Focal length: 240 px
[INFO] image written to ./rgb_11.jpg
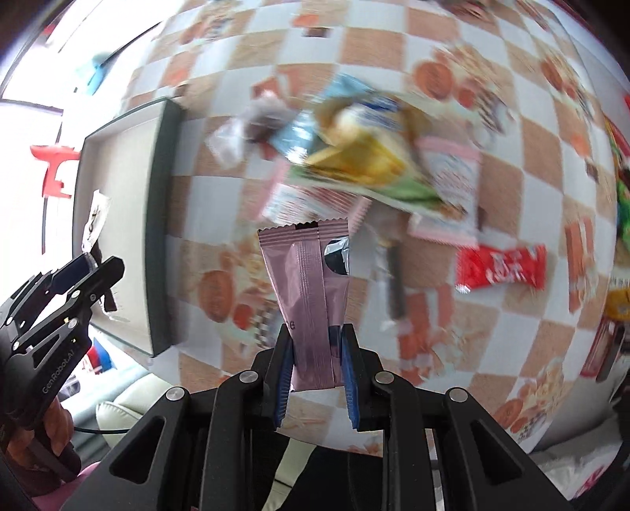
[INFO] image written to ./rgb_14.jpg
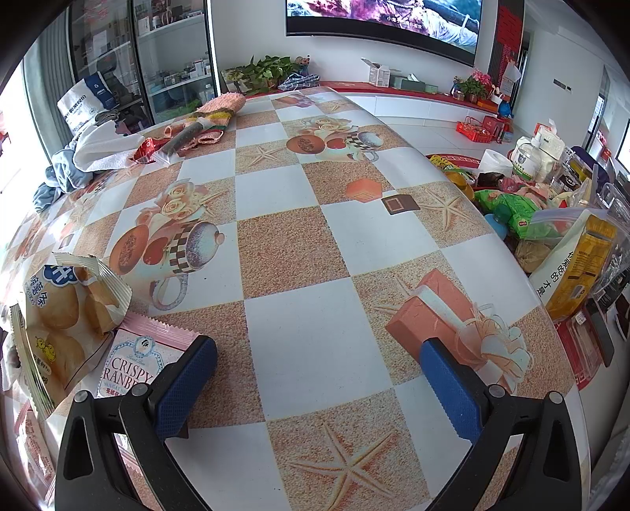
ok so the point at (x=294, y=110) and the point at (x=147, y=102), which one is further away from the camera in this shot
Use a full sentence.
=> Ranking the point at (x=294, y=110) and the point at (x=147, y=102) by depth, the farther comes out as the point at (x=147, y=102).
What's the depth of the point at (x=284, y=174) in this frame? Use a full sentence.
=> As far as I can tell, the point at (x=284, y=174) is 7.7 in from the camera.
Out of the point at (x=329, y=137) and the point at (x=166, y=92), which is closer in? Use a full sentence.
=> Of the two, the point at (x=329, y=137) and the point at (x=166, y=92), the one nearest the camera is the point at (x=329, y=137).
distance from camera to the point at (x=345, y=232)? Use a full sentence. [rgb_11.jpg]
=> The point at (x=345, y=232) has a depth from the camera of 3.9 in.
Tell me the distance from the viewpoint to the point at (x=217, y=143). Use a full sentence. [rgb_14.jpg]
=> Relative to the camera, the point at (x=217, y=143) sits at a depth of 9.5 in.
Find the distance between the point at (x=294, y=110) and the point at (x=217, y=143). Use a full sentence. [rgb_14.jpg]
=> Taking depth into account, the point at (x=294, y=110) and the point at (x=217, y=143) are 5.3 in apart.
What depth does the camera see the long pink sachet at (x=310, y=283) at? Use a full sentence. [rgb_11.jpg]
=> Seen from the camera, the long pink sachet at (x=310, y=283) lies at a depth of 3.9 in.
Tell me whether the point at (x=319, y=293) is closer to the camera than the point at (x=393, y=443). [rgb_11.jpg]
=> no
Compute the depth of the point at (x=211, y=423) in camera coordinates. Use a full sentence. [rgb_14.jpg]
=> In camera coordinates, the point at (x=211, y=423) has a depth of 3.4 in.
